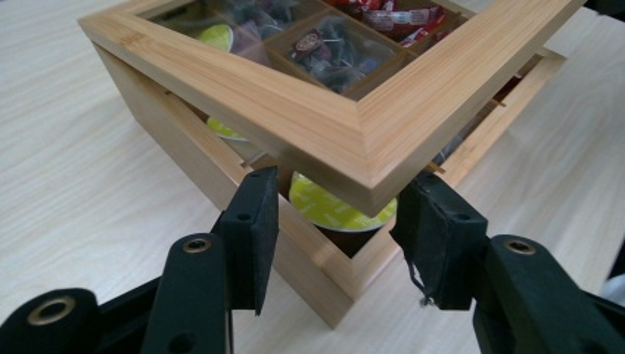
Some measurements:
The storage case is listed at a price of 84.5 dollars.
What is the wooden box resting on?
A pale wood-grain tabletop

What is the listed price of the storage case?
84.5 dollars

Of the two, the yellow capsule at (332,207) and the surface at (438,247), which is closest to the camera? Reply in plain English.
In the depth comparison of the yellow capsule at (332,207) and the surface at (438,247), the closer one is the surface at (438,247).

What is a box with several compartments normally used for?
Storing and sorting small items

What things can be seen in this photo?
A wooden box with a clear-windowed lid, small wrapped packets, round containers with yellow-green lids, a pale table and black gripper fingers.

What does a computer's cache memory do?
It keeps frequently used data close to the processor so it can be reached quickly.

